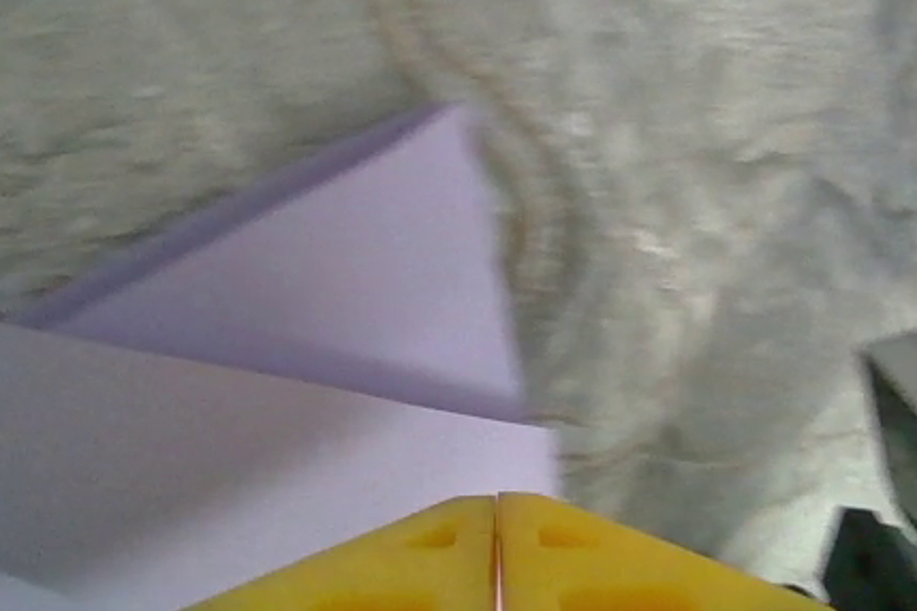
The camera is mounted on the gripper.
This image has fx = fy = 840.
(1) To point the jaws dead-on at the lilac paper plane at pixel (345,274), how much should they move horizontally and vertically in the gripper frame? Answer in cm. Digits only. Positive means right and up.
Solution: [-2.0, 1.7]
(2) Along the approach direction, how far is the lilac paper plane at pixel (345,274) past the fingertips? Answer in cm. Digits only.
Solution: 3.0
